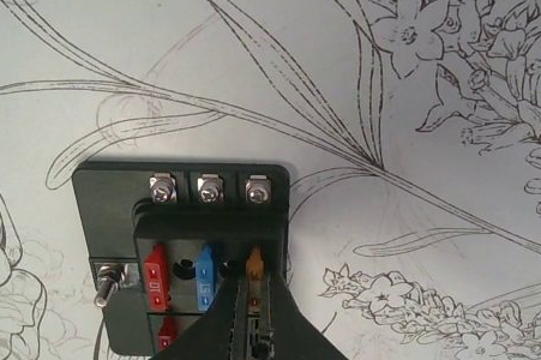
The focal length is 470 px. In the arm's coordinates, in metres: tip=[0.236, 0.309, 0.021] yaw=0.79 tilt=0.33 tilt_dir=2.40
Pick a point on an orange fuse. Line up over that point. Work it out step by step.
Orange fuse: pixel (256, 262)
Going straight down, the gripper lands at: (244, 242)
Gap right in the image ≈ 0.004 m
Gap up in the image ≈ 0.007 m (measured parallel to the ground, though from here the point appears below the landing spot)
Image right, in the arm's axes = (cos(yaw), sin(yaw)) = (cos(0.79), sin(0.79)) = (0.704, 0.710)
Image up, in the arm's axes = (-sin(yaw), cos(yaw)) = (-0.710, 0.704)
Move = gap right * image right + gap up * image up = 0.004 * (0.704, 0.710) + 0.007 * (-0.710, 0.704) = (-0.002, 0.008) m
New position = tip + move = (0.236, 0.309) + (-0.002, 0.008) = (0.234, 0.317) m
Distance to move = sqrt((-0.002)^2 + 0.008^2) = 0.008 m
Lined up before the move (within 0.02 m)? 0.008 < 0.02, so yes
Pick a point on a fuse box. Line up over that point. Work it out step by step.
Fuse box: pixel (178, 253)
Going straight down, the gripper lands at: (244, 242)
Gap right in the image ≈ -0.021 m
Gap up in the image ≈ 0.006 m (measured parallel to the ground, though from here the point appears below the landing spot)
Image right, in the arm's axes = (cos(yaw), sin(yaw)) = (cos(0.79), sin(0.79)) = (0.704, 0.710)
Image up, in the arm's axes = (-sin(yaw), cos(yaw)) = (-0.710, 0.704)
Move = gap right * image right + gap up * image up = -0.021 * (0.704, 0.710) + 0.006 * (-0.710, 0.704) = (-0.019, -0.011) m
New position = tip + move = (0.236, 0.309) + (-0.019, -0.011) = (0.217, 0.298) m
Distance to move = sqrt((-0.019)^2 + (-0.011)^2) = 0.022 m
Lined up before the move (within 0.02 m)? 0.022 >= 0.02, so no
